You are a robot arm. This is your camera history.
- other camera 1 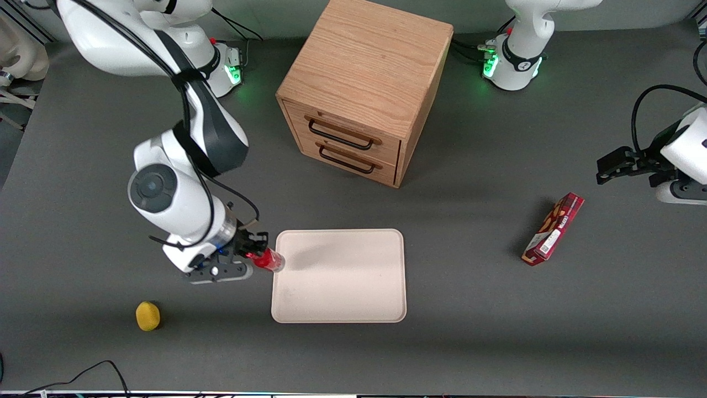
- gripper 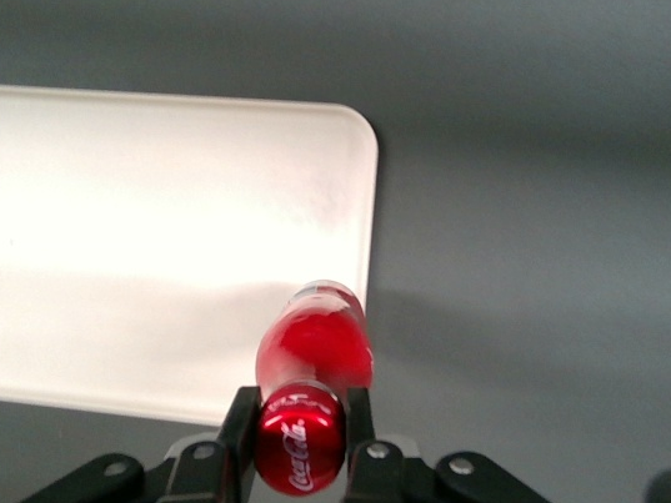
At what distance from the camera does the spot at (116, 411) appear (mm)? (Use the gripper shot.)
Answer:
408 mm.
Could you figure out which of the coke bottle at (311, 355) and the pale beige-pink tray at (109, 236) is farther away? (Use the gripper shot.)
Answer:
The pale beige-pink tray lies farther out.
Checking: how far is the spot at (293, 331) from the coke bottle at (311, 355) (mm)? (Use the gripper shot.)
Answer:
My estimate is 16 mm.
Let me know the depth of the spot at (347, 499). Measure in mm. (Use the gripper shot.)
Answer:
Roughly 84 mm.
